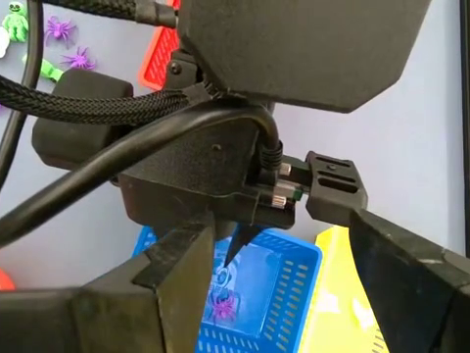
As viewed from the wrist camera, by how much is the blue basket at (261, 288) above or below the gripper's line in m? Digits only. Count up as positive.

-0.162

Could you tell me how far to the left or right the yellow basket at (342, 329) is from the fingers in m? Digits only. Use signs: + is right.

0.085

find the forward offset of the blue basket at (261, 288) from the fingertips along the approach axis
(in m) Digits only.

0.160

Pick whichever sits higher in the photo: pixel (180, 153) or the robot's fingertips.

pixel (180, 153)

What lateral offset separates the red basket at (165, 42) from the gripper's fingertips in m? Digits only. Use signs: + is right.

-0.088

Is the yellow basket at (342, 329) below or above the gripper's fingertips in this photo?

below

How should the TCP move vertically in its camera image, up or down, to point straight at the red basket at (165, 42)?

up

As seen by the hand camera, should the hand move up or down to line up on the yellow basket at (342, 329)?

down

